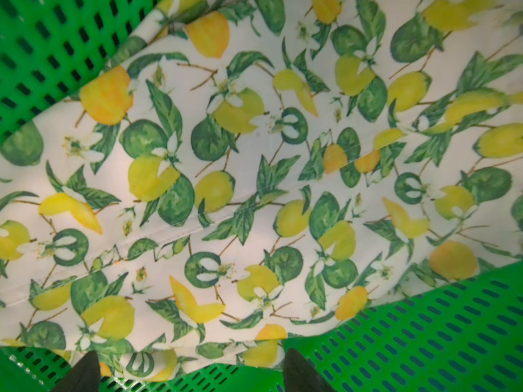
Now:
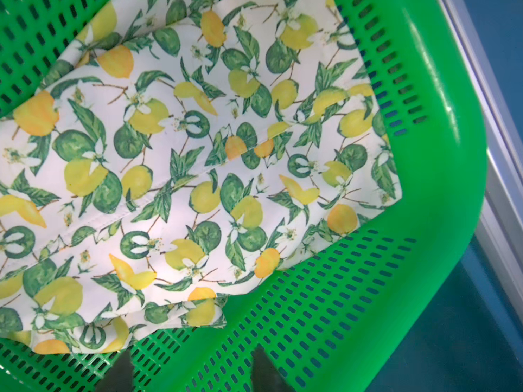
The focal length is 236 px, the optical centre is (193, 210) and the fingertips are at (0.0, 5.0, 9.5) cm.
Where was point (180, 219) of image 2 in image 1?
[259, 242]
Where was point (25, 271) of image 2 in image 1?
[73, 282]
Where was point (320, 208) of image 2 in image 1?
[428, 244]
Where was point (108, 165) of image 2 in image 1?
[181, 166]
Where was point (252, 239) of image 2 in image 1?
[340, 273]
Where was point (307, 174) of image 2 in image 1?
[418, 200]
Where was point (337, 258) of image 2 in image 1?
[440, 309]
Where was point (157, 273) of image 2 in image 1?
[225, 306]
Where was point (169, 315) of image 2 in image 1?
[225, 351]
